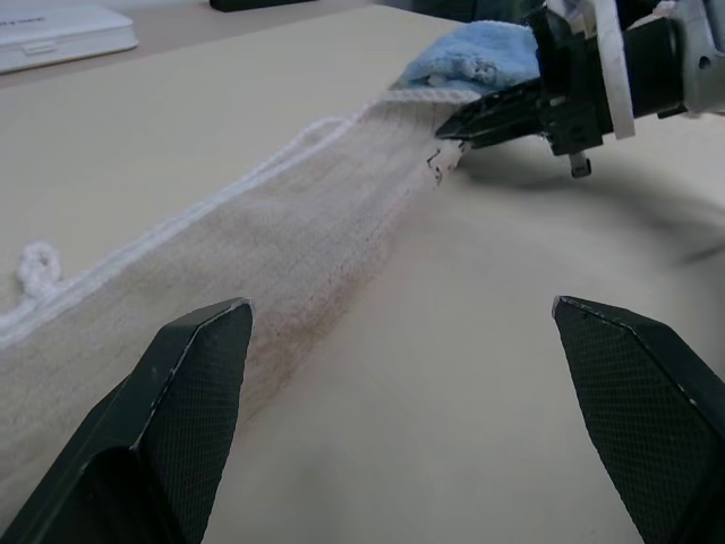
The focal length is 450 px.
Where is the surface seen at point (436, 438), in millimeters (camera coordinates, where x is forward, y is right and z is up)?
(154, 25, -57)

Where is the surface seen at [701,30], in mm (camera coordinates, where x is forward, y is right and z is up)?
(210, 160, 115)

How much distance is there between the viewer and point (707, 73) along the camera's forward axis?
213 millimetres

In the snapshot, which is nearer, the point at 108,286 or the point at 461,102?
the point at 108,286

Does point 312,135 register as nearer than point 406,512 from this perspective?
No

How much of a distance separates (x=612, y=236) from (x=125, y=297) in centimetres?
24.8

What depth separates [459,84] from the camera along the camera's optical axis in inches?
13.58

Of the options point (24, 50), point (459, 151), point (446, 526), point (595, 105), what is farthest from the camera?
point (24, 50)

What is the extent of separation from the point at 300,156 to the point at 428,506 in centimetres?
22.2

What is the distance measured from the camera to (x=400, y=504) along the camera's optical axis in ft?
0.446

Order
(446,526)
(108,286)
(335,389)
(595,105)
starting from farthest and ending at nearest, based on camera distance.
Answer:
(595,105) > (108,286) > (335,389) > (446,526)

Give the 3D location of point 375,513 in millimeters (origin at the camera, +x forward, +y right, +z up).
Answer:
(133, 4, -72)

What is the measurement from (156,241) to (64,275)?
4.2 centimetres

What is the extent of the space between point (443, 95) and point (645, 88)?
0.146m

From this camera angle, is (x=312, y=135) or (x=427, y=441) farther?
(x=312, y=135)

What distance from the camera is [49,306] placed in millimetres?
185

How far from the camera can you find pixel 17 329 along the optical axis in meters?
0.175

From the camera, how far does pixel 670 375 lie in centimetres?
6.5

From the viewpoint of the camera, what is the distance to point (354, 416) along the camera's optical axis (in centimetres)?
15.8

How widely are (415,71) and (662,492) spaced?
0.353 m

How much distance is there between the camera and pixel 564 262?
0.228m

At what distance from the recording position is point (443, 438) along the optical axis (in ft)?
0.504
